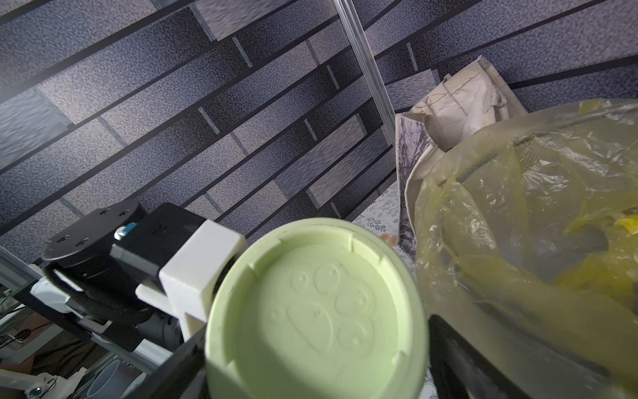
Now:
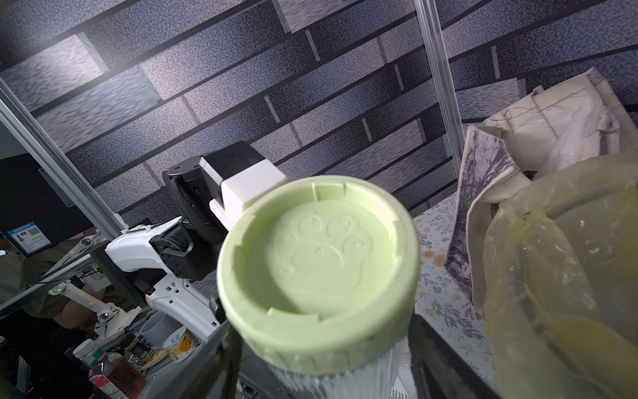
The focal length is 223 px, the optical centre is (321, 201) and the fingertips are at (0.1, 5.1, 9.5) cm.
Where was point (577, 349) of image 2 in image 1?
[478, 280]
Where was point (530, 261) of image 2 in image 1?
[445, 219]
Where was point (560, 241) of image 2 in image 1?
[466, 199]
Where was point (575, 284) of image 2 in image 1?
[480, 231]
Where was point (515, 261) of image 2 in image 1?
[434, 222]
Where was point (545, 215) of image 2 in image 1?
[455, 180]
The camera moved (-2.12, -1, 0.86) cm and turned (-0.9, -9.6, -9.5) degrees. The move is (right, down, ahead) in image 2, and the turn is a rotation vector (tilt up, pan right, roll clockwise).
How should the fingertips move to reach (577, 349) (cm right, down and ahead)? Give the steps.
In image 1: (478, 280)
Lens distortion: small
Corrected for the turn = (478, 280) rotated by (0.9, 9.6, 9.5) degrees = (522, 319)
Shift in x = 522 - 577 = -55 px
Pixels from centre = 522 - 321 = 201 px
Depth = (focal length * move right - pixels from centre * move ahead) / shift = (223 * (-2.12) - 201 * 0.86) / (-55) = (-472.76 - 172.86) / (-55) = -645.62 / (-55) = 11.7 cm
Right of the camera ≈ 13.4 cm
Down from the camera ≈ 7.3 cm
Offset = (right, down, depth) - fingertips = (13.4, 7.3, 11.7) - (0.1, 5.1, 9.5) = (13.3, 2.2, 2.2) cm
If I closed now, would that point be between the fingertips? no
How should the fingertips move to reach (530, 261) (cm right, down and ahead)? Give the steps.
In image 1: (445, 219)
Lens distortion: small
Corrected for the turn = (445, 219) rotated by (0.9, 9.6, 9.5) degrees = (494, 243)
Shift in x = 494 - 530 = -36 px
Pixels from centre = 494 - 321 = 173 px
Depth = (focal length * move right - pixels from centre * move ahead) / shift = (223 * (-2.12) - 173 * 0.86) / (-36) = (-472.76 - 148.78) / (-36) = -621.54 / (-36) = 17.3 cm
Right of the camera ≈ 16.2 cm
Down from the camera ≈ 4.3 cm
Offset = (right, down, depth) - fingertips = (16.2, 4.3, 17.3) - (0.1, 5.1, 9.5) = (16.1, -0.8, 7.8) cm
If I closed now, would that point be between the fingertips? no
